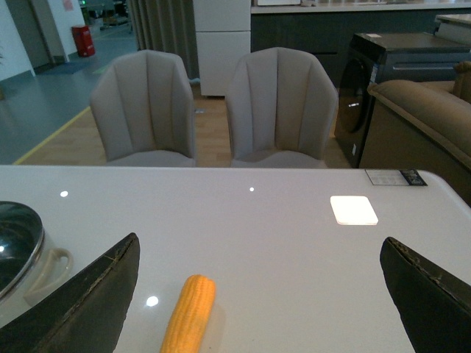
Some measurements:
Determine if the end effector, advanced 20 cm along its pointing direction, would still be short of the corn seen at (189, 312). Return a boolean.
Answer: false
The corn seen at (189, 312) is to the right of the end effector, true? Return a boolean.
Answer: false
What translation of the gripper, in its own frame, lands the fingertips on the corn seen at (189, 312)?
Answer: left: 7.0 cm / down: 27.7 cm / forward: 17.1 cm
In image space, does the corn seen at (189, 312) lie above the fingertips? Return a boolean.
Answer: false
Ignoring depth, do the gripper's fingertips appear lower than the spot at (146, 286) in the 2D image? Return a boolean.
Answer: false
